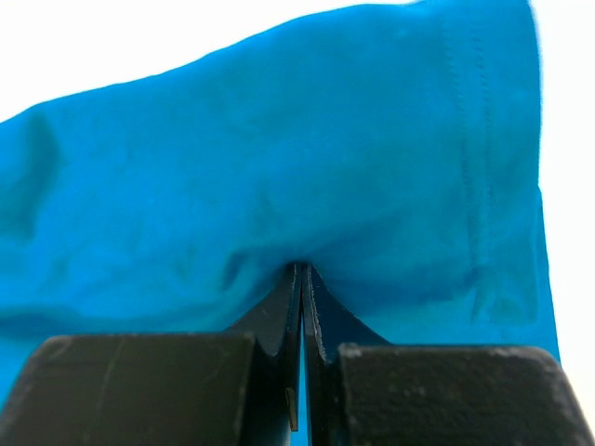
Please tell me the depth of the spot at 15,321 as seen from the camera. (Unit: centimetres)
Its depth is about 15.6 centimetres.

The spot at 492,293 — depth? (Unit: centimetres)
It's about 13.6 centimetres away.

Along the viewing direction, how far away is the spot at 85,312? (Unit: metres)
Close to 0.152 metres.

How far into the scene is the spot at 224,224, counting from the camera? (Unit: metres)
Looks like 0.132 metres.

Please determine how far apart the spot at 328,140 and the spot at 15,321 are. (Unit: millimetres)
They're about 154 millimetres apart.

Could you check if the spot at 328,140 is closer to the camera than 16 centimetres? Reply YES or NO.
YES

